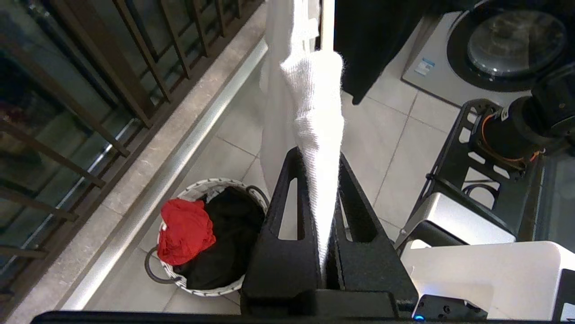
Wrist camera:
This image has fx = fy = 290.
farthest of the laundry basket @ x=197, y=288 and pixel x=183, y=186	pixel x=183, y=186
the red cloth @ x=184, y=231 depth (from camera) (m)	0.90
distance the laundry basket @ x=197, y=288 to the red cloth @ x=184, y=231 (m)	0.18
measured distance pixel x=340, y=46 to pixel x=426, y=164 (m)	0.89
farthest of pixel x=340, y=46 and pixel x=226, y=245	pixel x=226, y=245
